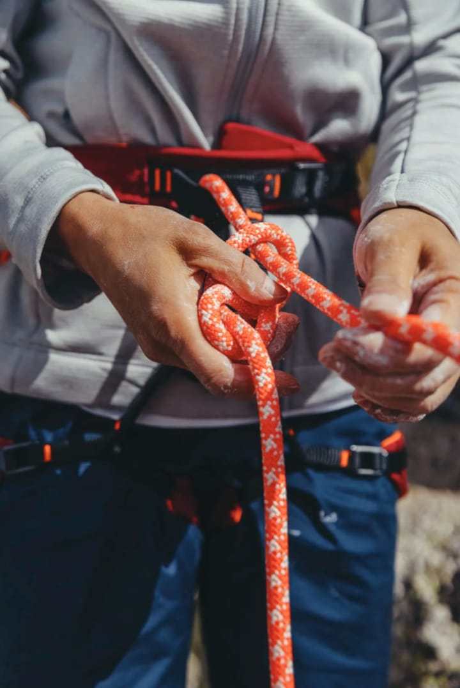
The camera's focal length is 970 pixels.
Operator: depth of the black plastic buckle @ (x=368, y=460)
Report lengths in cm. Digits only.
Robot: 76.3
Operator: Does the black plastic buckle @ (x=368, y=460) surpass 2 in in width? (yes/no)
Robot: no
